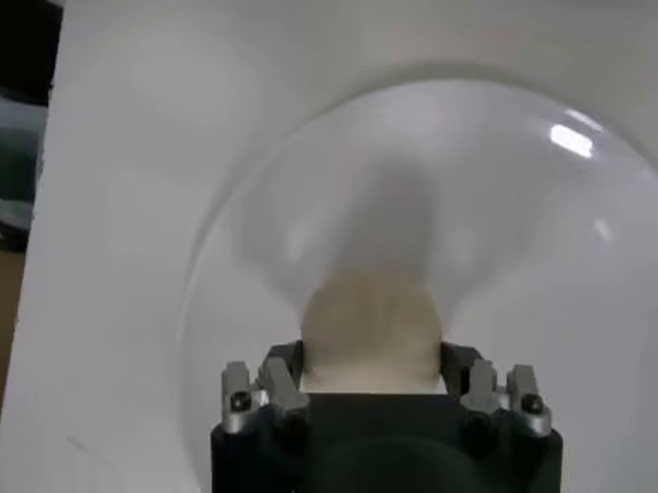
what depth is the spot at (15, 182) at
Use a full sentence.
The camera is separated from the spot at (15, 182) by 778 mm.
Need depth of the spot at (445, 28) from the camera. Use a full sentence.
The spot at (445, 28) has a depth from the camera of 273 mm.
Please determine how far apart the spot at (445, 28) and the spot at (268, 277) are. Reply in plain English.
Straight-line distance, the spot at (445, 28) to the spot at (268, 277): 190 mm.
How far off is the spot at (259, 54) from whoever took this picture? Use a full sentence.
From the lens, the spot at (259, 54) is about 275 mm away.
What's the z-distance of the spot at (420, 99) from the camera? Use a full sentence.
The spot at (420, 99) has a depth from the camera of 250 mm.
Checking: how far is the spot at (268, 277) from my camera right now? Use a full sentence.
Measured from the camera, the spot at (268, 277) is 258 mm away.
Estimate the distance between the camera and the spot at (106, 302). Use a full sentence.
The depth of the spot at (106, 302) is 270 mm.
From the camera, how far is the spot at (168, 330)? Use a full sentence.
The depth of the spot at (168, 330) is 269 mm.
